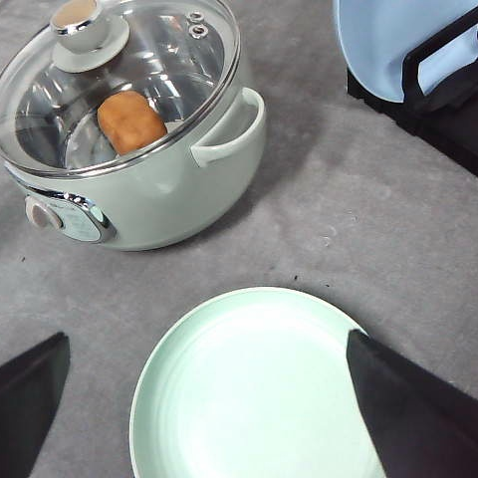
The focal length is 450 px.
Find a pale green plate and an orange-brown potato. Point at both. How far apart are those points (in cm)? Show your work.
Pale green plate: pixel (255, 389), depth ≈ 35.3 cm
Orange-brown potato: pixel (131, 121), depth ≈ 42.2 cm
Offset in the image plane ≈ 25.2 cm
Depth offset = 42.2 - 35.3 = 6.9 cm
Distance = √(offset in the image plane² + depth offset²) = √(25.2² + 6.9²) = 26.1 cm
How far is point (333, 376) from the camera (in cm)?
34.2
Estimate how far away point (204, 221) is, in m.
0.416
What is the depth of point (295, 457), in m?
0.323
